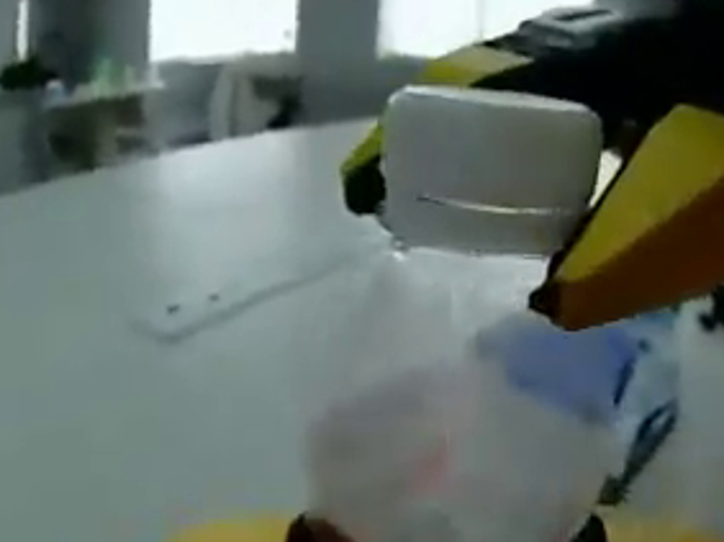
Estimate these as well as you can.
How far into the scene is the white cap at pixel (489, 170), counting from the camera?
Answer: 0.07 m
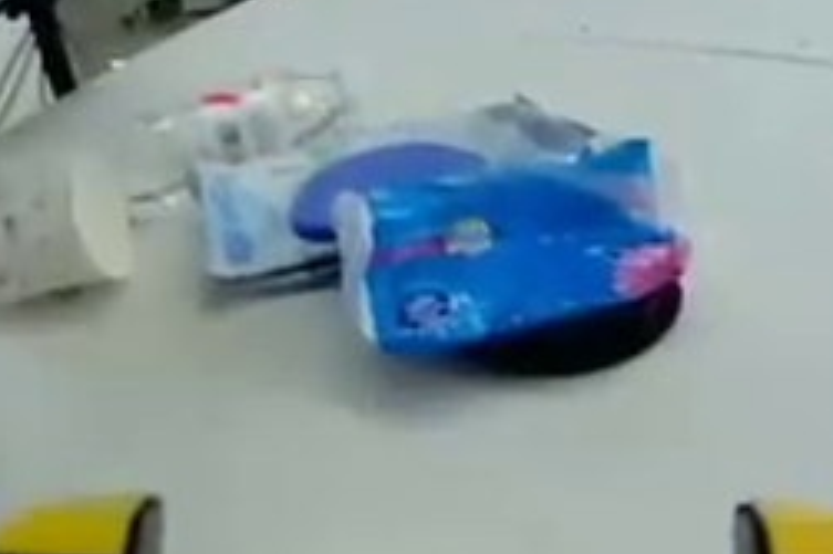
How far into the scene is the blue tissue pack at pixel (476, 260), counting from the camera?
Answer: 0.27 m
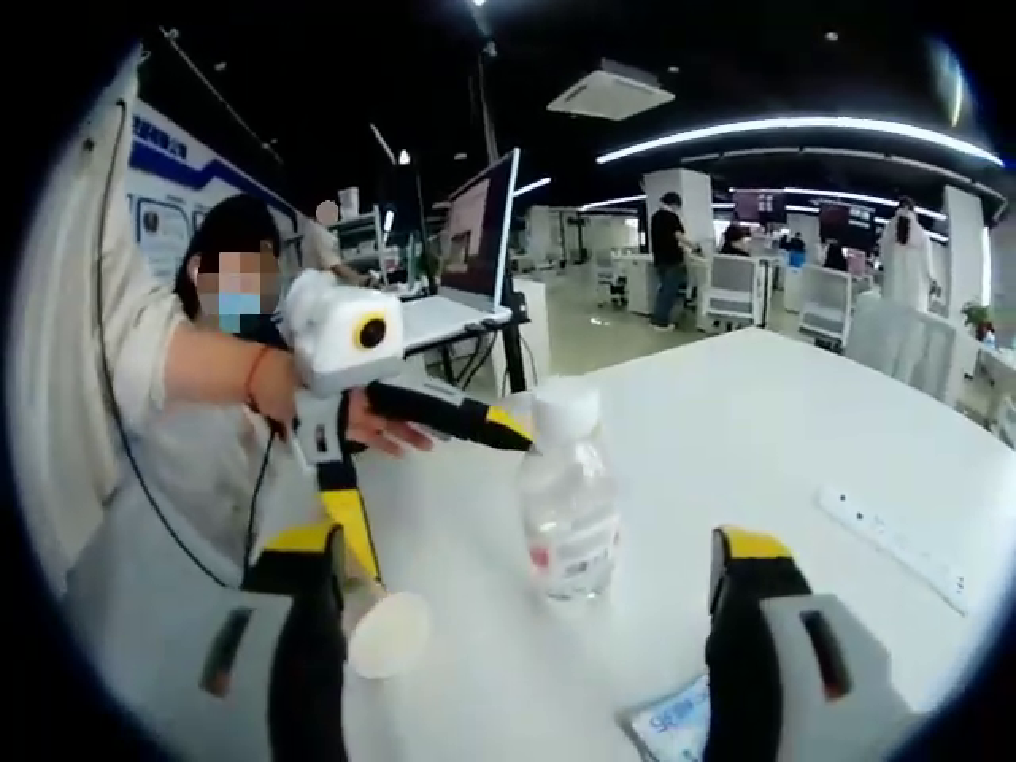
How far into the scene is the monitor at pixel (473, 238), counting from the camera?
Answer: 0.53 m
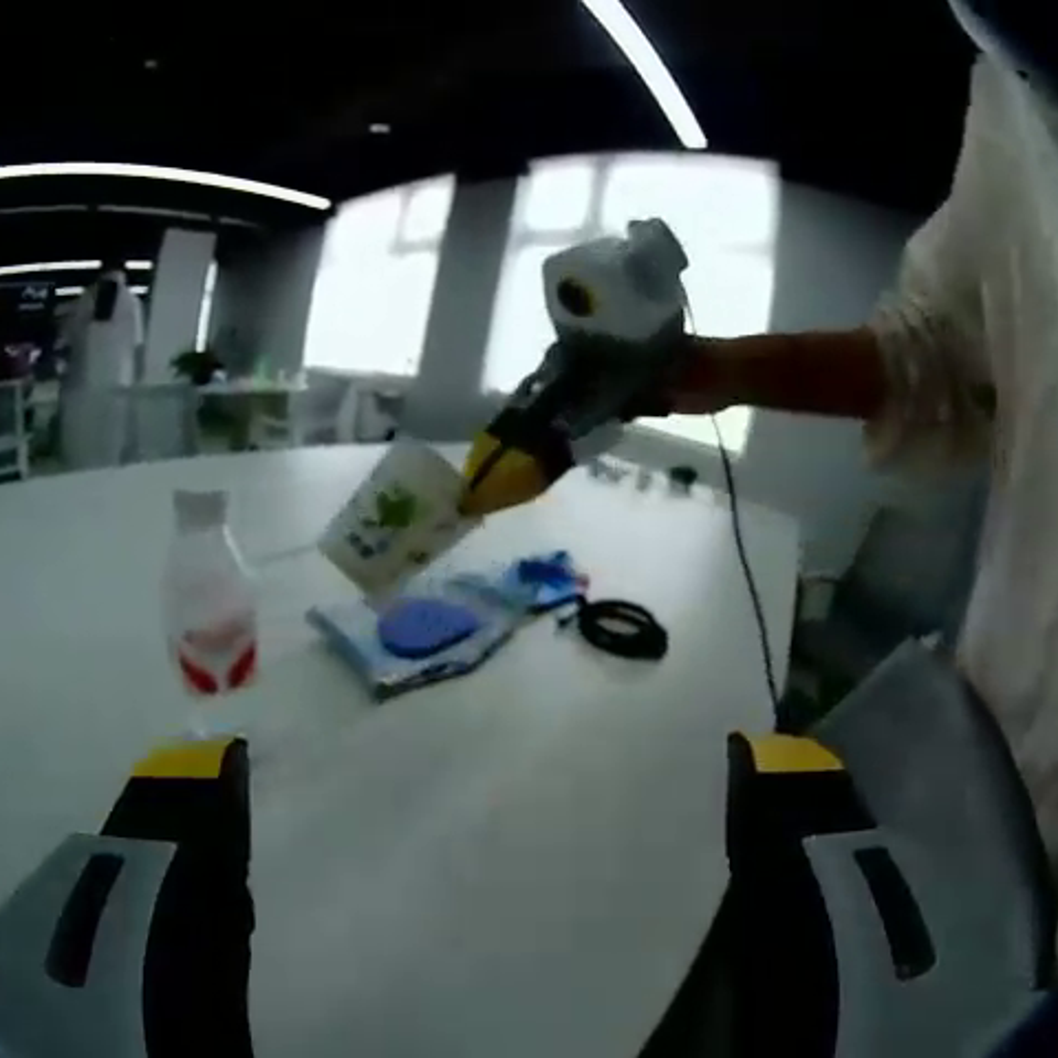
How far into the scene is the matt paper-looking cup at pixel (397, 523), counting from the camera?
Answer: 0.25 m
